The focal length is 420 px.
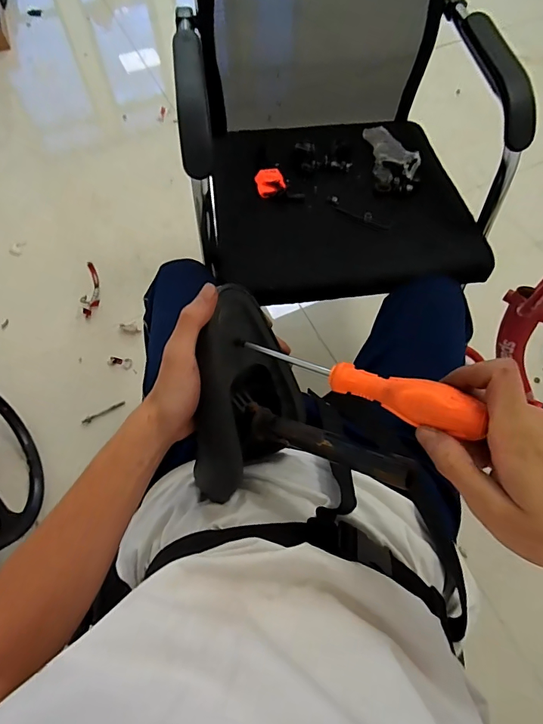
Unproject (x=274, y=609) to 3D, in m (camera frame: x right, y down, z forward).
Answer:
(0.002, 0.181, 0.310)

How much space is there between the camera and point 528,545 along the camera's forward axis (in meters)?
0.24

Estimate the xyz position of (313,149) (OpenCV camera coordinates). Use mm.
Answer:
(82, -417, 831)

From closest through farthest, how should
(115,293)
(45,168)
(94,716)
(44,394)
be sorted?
(94,716)
(44,394)
(115,293)
(45,168)

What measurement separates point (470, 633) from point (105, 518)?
35.07 inches

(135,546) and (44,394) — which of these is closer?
(135,546)

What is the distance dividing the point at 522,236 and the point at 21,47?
216.0cm

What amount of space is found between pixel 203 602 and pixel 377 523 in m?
0.18

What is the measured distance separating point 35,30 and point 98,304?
156.2 cm

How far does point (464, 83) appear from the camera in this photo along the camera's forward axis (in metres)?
1.62

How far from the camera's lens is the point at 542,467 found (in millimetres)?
231

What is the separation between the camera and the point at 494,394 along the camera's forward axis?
0.24m

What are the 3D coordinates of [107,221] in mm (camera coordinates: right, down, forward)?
(-519, -445, 1340)

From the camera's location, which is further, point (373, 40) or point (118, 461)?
point (373, 40)

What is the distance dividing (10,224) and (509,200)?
1619 millimetres

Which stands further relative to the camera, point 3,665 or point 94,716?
point 3,665

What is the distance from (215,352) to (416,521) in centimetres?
26.4

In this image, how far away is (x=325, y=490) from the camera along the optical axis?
0.41 meters

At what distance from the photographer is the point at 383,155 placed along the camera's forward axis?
2.655 ft

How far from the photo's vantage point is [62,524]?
1.066 ft

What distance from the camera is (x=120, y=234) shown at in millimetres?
1304

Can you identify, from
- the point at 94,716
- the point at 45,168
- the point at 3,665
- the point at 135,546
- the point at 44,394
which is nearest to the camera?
the point at 94,716

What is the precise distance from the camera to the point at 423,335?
0.60 metres
